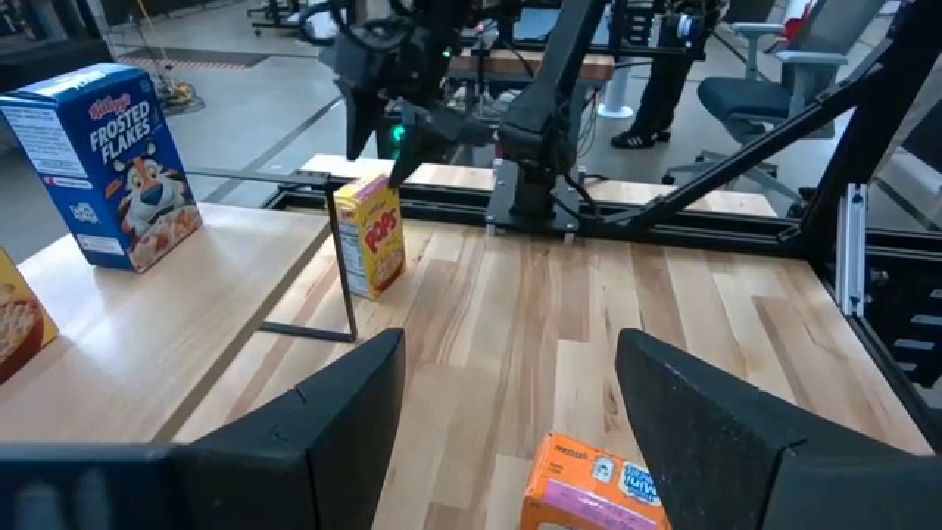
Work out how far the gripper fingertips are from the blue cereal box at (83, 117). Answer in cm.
31.7cm in a straight line.
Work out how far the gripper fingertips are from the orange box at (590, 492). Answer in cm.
16.4cm in a straight line.
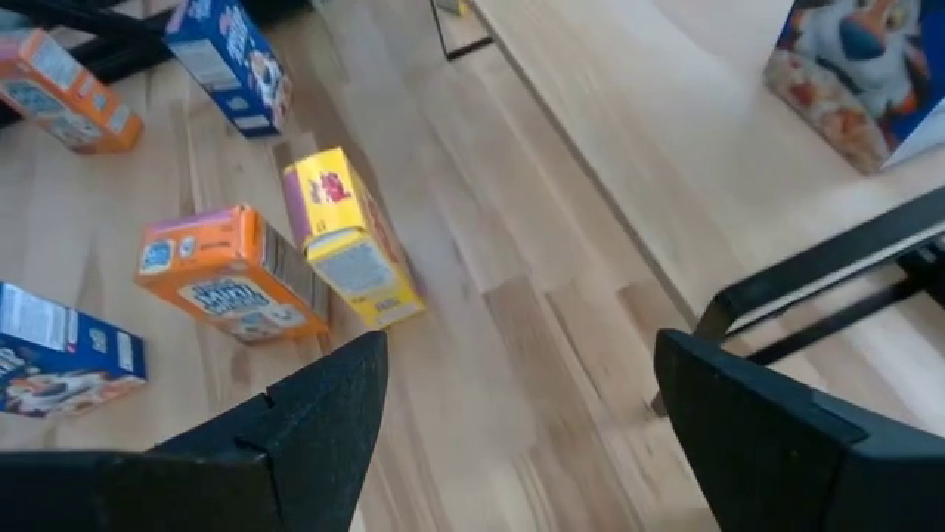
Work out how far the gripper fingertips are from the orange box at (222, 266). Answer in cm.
24.3cm in a straight line.
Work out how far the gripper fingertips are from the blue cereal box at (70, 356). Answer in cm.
36.7cm in a straight line.
